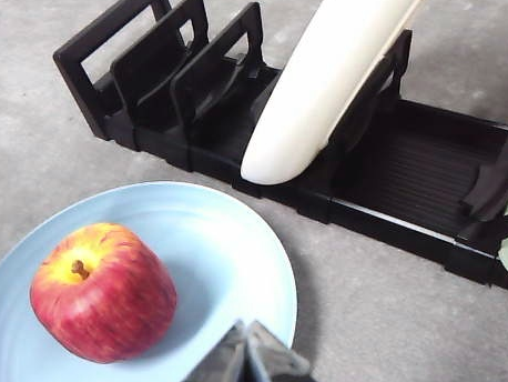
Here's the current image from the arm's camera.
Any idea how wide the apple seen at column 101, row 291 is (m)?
0.074 m wide.
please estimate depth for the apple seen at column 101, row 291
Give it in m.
Somewhere near 0.243 m.
